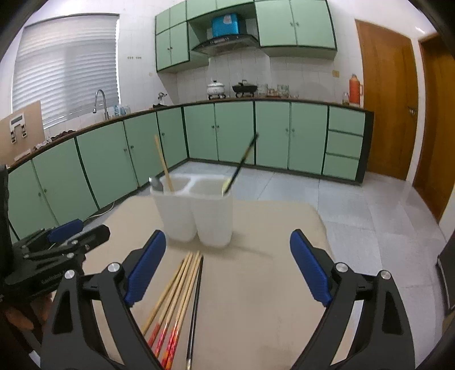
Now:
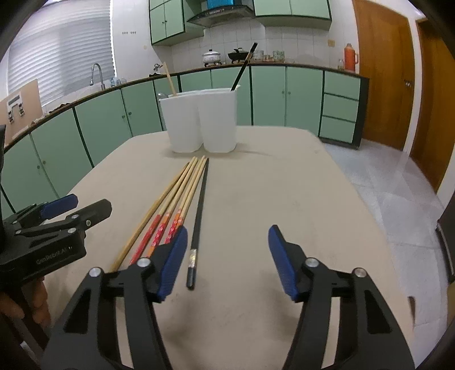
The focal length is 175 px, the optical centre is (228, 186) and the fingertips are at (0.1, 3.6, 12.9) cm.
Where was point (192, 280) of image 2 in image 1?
out of view
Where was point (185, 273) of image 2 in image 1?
out of view
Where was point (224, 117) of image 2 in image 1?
[219, 219]
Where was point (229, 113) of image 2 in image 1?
[223, 217]
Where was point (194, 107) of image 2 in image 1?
[188, 208]
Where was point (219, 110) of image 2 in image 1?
[213, 213]
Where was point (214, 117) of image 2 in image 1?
[207, 220]
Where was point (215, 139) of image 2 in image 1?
[210, 236]
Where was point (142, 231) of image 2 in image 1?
[146, 335]
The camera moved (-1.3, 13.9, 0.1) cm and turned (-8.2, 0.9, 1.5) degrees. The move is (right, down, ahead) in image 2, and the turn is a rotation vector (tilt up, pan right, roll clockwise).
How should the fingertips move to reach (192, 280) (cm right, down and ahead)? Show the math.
Match in image 1: out of view, so can't triangulate
Depth by eye ~ 13.8 cm
Right of the camera ~ -3.2 cm
Down from the camera ~ 8.4 cm
From the fingertips = (right, down, depth) - fingertips = (-3.2, 8.4, 13.8) - (0.1, 3.6, 12.9) = (-3.3, 4.8, 0.9) cm
Would closing now pinch that exact spot? no
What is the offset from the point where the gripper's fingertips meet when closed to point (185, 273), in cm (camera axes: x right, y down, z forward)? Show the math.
Match in image 1: out of view, so can't triangulate
Depth by eye ~ 14.7 cm
Right of the camera ~ -4.1 cm
Down from the camera ~ 8.2 cm
From the fingertips = (right, down, depth) - fingertips = (-4.1, 8.2, 14.7) - (0.1, 3.6, 12.9) = (-4.2, 4.6, 1.8) cm
Would closing now pinch that exact spot? no
